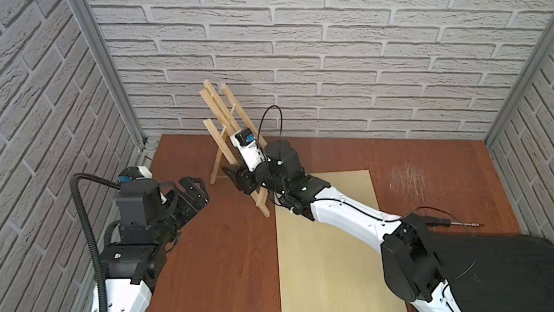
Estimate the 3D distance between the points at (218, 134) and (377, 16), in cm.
51.0
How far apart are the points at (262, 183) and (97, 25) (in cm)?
61.5
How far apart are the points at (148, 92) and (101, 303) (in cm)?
80.5
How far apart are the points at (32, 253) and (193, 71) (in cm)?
61.0
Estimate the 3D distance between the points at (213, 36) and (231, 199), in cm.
45.4
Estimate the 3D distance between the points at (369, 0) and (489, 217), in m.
0.681
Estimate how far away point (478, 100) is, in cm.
115.0
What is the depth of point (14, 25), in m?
0.703
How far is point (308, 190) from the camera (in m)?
0.738
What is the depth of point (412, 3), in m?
0.916
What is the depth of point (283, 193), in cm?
76.6
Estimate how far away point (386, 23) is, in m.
0.956
